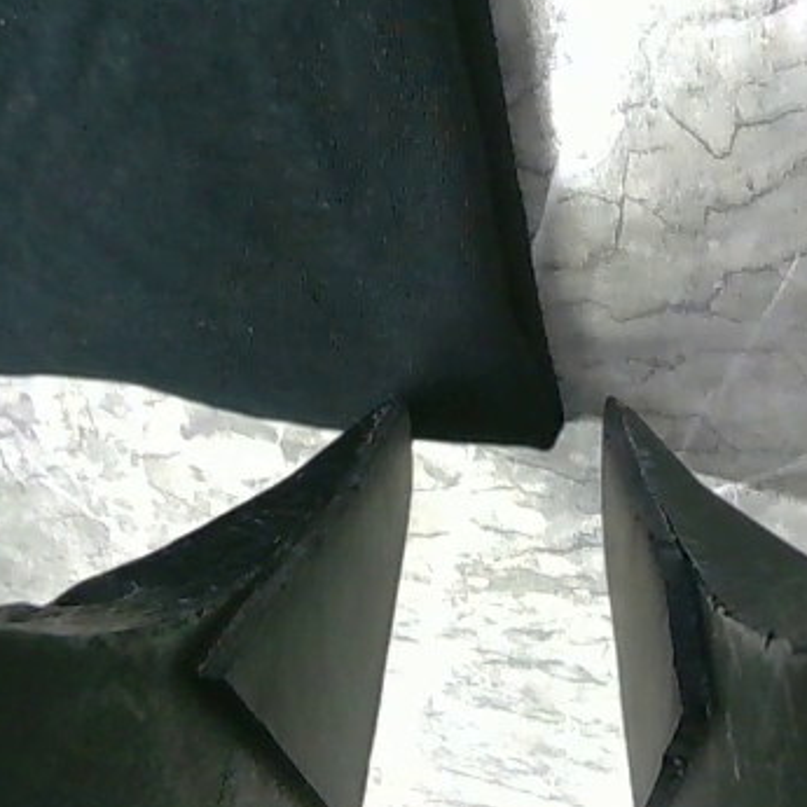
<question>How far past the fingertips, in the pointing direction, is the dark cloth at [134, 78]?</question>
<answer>About 0.035 m</answer>
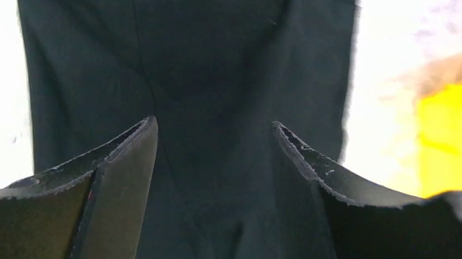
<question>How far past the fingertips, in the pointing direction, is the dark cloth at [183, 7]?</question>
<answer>About 0.104 m</answer>
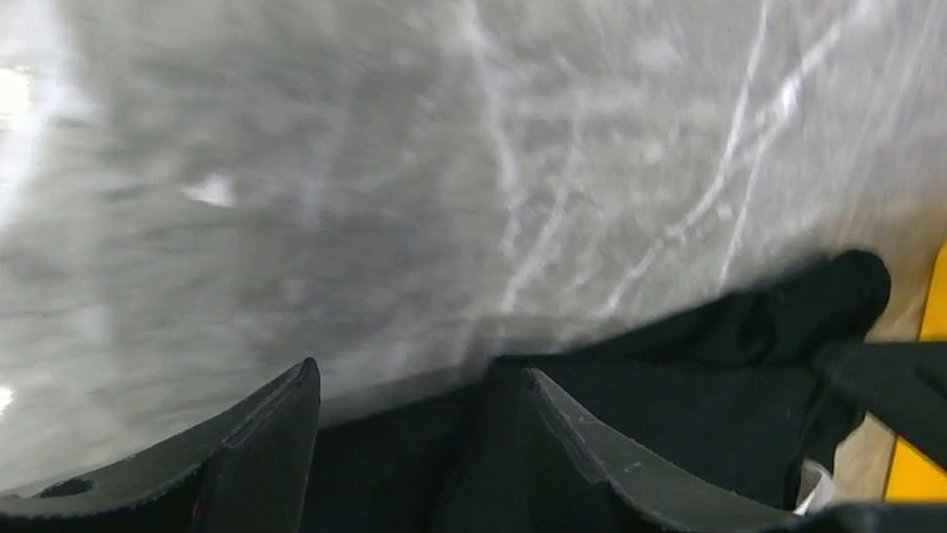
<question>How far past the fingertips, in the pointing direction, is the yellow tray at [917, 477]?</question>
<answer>About 0.080 m</answer>
